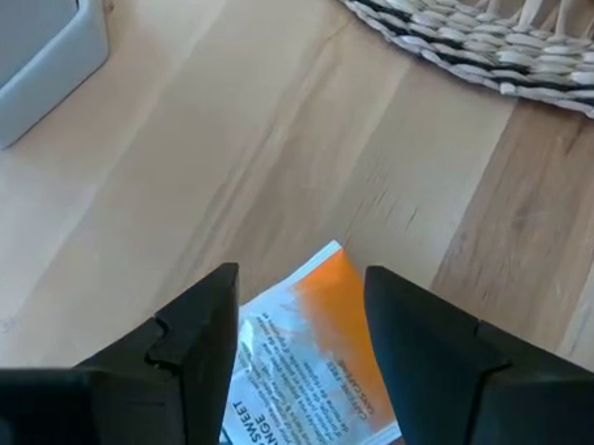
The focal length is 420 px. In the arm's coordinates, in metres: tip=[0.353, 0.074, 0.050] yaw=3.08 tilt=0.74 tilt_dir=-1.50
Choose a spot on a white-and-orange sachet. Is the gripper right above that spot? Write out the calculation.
White-and-orange sachet: pixel (310, 354)
Where the gripper would land: (316, 312)
Error right in the picture ≈ -0.002 m
Error up in the picture ≈ -0.013 m
Picture right, in the arm's axes = (cos(yaw), sin(yaw)) = (cos(3.08), sin(3.08)) = (-0.998, 0.062)
Picture up, in the arm's axes = (-sin(yaw), cos(yaw)) = (-0.062, -0.998)
Move = error right * picture right + error up * picture up = -0.002 * (-0.998, 0.062) + (-0.013) * (-0.062, -0.998) = (0.003, 0.013) m
Goal = tip + move = (0.353, 0.074) + (0.003, 0.013) = (0.356, 0.087) m
Distance to move = sqrt(0.003^2 + 0.013^2) = 0.013 m
Lined up (within 0.02 m)? 0.013 < 0.02, so yes
